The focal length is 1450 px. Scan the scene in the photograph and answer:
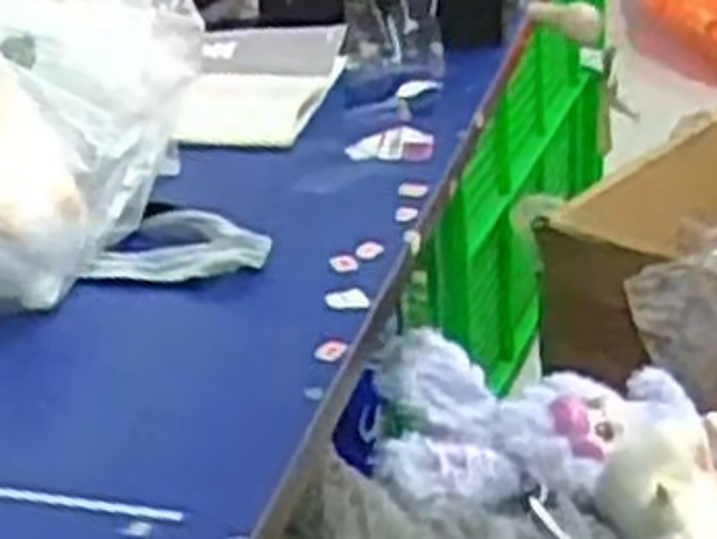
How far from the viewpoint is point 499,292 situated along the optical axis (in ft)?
4.518

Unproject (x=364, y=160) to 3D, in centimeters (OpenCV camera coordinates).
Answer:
(0.3, -5.4, 71.6)

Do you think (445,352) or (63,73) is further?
(445,352)

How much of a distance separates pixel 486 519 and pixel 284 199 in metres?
0.298

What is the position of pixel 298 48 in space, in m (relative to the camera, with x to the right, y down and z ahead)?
(-0.035, -0.129, 0.838)

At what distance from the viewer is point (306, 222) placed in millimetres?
644

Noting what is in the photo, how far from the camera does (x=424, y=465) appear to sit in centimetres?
90.8

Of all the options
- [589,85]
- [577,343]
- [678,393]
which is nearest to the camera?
[678,393]

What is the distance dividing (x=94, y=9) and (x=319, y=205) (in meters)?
0.135

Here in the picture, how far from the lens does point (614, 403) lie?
37.87 inches

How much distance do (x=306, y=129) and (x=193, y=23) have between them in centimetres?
10.9

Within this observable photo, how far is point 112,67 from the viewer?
63.4 cm

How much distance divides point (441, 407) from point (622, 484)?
0.420 ft

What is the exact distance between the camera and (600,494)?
909mm

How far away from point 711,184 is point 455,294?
0.305m

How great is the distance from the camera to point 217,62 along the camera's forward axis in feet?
2.667

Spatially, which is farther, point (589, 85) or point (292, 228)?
point (589, 85)

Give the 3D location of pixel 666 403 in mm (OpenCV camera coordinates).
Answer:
(208, 90, 1008)

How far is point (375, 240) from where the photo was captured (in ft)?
2.085

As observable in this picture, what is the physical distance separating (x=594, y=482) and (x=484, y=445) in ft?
0.232

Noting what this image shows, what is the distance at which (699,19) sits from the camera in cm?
229.6

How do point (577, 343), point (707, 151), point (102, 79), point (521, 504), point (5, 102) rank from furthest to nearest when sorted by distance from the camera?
point (707, 151) → point (577, 343) → point (521, 504) → point (102, 79) → point (5, 102)

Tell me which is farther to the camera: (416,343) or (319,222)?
(416,343)
